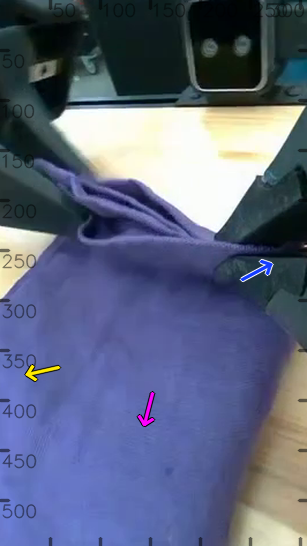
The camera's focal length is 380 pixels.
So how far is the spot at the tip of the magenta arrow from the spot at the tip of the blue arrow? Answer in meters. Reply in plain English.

approx 0.069 meters

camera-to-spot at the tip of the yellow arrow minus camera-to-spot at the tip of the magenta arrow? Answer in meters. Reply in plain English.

My estimate is 0.024 meters.

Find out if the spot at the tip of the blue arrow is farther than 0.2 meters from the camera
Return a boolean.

false

